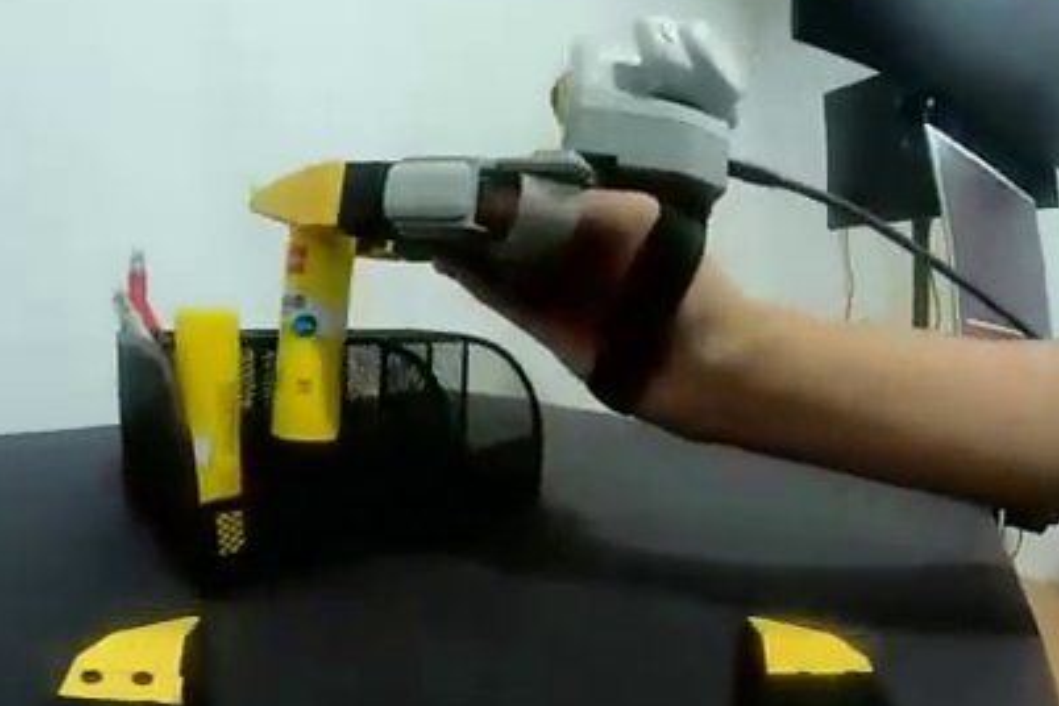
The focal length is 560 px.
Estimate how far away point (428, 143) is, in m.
0.766
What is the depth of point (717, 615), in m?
0.194
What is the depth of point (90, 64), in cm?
41.2
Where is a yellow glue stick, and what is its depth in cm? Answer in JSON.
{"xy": [322, 256], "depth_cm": 22.2}
